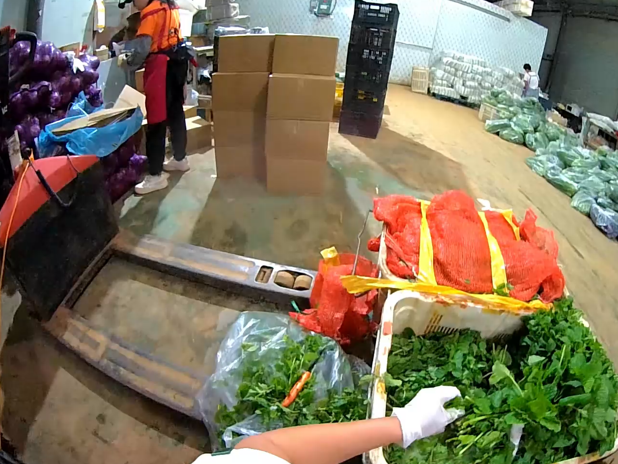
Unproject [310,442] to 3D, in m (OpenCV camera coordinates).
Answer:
(-0.010, 0.252, 0.293)

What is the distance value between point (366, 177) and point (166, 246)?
4.321 feet

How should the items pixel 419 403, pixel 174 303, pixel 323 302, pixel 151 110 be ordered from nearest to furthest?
pixel 419 403
pixel 323 302
pixel 174 303
pixel 151 110

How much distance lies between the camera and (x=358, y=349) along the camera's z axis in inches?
36.00

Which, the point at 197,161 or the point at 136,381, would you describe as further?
the point at 197,161

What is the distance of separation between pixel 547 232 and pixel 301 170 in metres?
1.24

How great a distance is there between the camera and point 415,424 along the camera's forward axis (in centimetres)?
31.1

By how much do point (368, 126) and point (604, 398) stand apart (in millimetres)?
2584

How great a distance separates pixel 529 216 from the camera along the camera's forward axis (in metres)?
0.94

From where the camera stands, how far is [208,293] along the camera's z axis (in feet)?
3.50

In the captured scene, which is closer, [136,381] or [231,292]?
[136,381]

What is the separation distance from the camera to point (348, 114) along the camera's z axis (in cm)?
242.6

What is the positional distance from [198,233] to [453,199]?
1.12 m

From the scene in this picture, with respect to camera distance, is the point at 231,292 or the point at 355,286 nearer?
the point at 355,286

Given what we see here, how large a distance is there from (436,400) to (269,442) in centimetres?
23.5

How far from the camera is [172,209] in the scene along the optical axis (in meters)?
1.49

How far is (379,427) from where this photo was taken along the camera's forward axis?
31.1 cm

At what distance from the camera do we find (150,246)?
115.2cm

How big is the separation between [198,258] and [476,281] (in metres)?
1.00

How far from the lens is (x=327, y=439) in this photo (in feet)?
0.97

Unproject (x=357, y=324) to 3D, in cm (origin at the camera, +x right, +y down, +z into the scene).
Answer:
(15.2, 29.8, 91.6)

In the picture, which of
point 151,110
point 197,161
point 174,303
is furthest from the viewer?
point 197,161

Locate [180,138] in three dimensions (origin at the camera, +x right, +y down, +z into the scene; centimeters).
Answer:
(-83.8, -58.3, 170.1)
